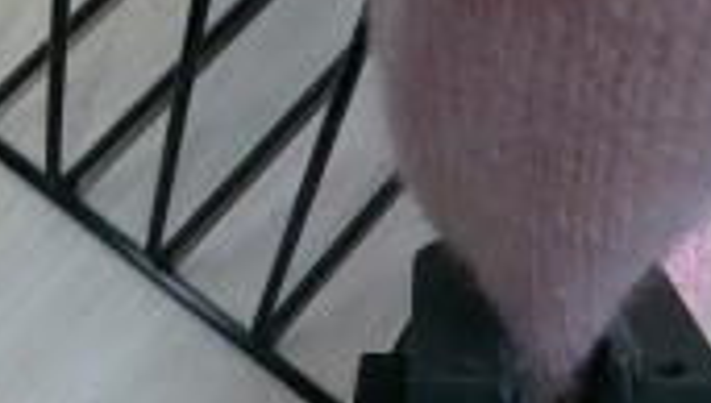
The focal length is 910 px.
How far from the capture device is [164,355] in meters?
0.22

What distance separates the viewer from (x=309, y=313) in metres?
0.22

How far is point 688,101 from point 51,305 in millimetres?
190

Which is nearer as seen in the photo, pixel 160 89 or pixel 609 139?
pixel 609 139

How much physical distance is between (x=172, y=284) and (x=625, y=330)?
0.16 meters

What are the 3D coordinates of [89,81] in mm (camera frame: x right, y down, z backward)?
(-70, -32, -251)

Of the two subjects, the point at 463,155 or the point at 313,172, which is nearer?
the point at 463,155

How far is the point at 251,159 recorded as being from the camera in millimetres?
237

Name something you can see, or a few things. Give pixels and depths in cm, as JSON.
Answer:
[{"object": "pink knit", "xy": [609, 18], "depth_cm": 6.7}]

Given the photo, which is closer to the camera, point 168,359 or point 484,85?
point 484,85

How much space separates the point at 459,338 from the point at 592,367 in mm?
14

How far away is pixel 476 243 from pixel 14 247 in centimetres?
17.4

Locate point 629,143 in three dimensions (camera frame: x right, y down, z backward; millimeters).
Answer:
(22, -5, -72)

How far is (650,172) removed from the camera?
0.07 meters

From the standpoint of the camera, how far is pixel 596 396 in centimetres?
8.7

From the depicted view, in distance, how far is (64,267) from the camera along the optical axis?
23.0cm

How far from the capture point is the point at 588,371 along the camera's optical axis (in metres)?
0.09

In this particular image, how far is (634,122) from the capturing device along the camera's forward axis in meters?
0.07
